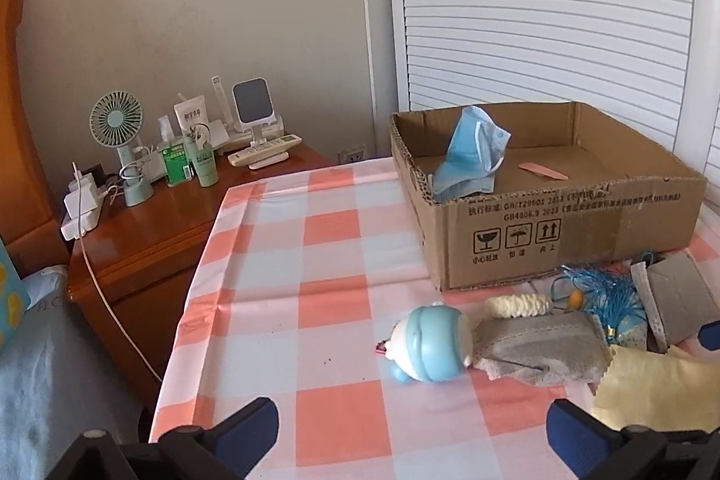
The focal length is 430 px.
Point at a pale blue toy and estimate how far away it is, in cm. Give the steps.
Location: (428, 347)
Opposite edges: (420, 306), (435, 381)
Size in pixels = √((435 − 420)² + (381 − 306)²) = 76 px
Physical size ≈ 4.5 cm
Distance from the camera = focal length × physical size ÷ size in pixels = 430 × 4.5 ÷ 76 = 25.5 cm
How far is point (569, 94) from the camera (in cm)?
62.8
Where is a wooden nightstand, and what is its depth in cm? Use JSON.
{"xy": [143, 250], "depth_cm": 52.7}
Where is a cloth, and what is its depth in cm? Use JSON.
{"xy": [566, 344], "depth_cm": 25.0}
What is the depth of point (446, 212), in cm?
28.0
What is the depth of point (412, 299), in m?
0.326
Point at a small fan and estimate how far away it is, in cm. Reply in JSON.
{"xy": [115, 115], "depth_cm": 56.7}
